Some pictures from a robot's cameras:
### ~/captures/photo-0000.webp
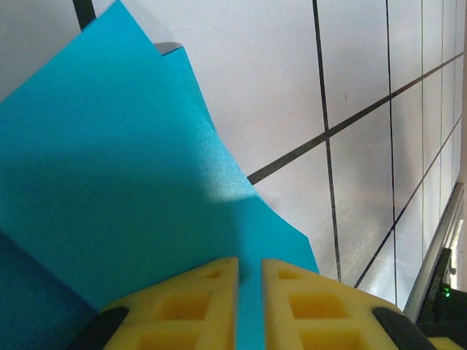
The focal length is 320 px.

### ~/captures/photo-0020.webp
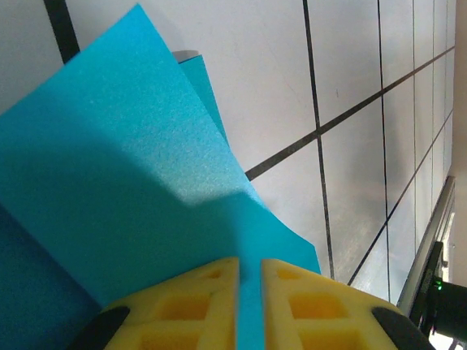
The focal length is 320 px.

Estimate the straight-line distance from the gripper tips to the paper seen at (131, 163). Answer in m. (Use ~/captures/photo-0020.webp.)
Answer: 0.048 m
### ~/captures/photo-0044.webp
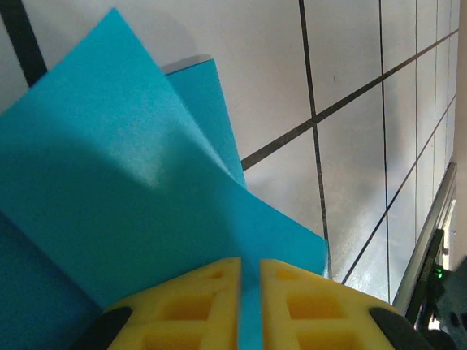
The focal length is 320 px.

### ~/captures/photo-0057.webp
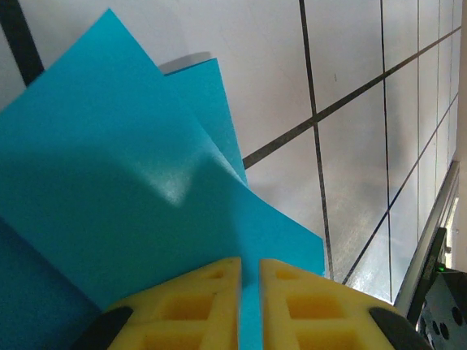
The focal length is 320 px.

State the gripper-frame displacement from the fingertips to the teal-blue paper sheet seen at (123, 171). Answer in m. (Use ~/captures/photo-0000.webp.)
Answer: left by 0.028 m / up by 0.038 m / back by 0.006 m
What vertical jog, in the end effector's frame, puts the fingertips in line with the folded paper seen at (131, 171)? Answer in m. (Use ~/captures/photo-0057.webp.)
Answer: up by 0.040 m
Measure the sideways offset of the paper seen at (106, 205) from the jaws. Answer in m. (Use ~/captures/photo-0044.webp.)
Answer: left by 0.029 m
